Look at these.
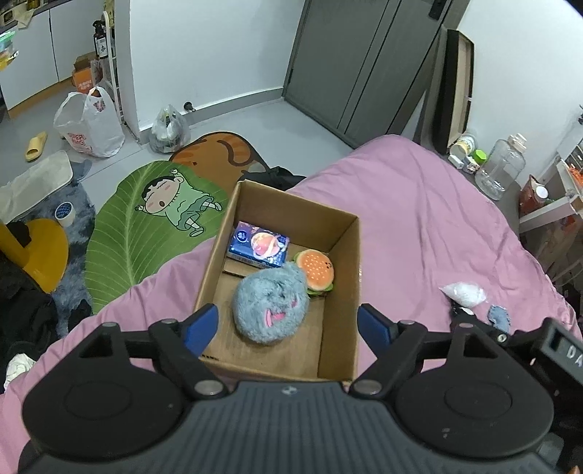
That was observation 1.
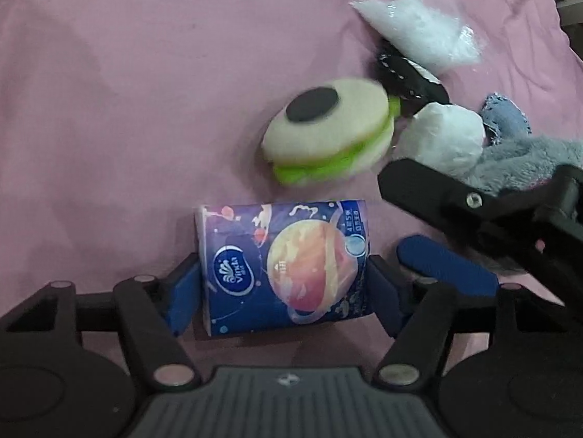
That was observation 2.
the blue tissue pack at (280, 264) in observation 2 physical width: 6.1 centimeters.
